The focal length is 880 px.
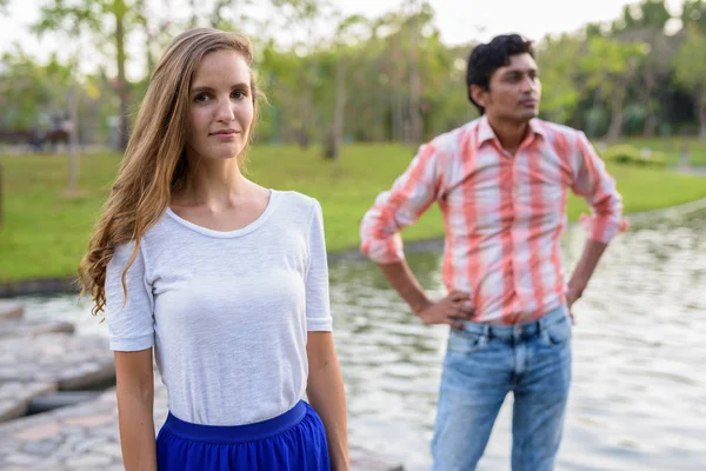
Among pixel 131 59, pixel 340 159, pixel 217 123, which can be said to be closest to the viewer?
pixel 217 123

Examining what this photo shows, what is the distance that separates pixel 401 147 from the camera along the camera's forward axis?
121 ft

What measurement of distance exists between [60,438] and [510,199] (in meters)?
3.65

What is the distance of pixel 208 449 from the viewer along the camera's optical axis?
2125 mm

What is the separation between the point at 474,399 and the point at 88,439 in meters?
3.20

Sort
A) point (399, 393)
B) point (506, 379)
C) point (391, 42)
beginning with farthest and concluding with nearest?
point (391, 42), point (399, 393), point (506, 379)

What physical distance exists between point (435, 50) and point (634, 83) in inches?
1161

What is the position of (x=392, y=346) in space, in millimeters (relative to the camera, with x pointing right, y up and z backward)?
(382, -1078, -8562)

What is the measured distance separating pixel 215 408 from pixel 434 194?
169 centimetres

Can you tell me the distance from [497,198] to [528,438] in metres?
0.94

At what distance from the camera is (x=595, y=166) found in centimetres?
361

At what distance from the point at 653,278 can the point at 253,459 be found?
1079cm

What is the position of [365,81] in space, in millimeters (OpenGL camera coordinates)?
(754, 9370, -53906)

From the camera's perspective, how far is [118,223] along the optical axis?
2.08 meters

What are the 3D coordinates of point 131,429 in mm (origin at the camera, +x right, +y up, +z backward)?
(-530, -462, -2109)

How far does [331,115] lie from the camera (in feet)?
183

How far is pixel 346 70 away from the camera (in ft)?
166

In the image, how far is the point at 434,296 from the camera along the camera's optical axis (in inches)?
436

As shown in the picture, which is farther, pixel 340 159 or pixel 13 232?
pixel 340 159

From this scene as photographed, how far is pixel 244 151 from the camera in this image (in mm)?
2451

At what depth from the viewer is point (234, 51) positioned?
2.21 meters

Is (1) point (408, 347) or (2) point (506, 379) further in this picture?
(1) point (408, 347)

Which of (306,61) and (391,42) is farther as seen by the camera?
(391,42)
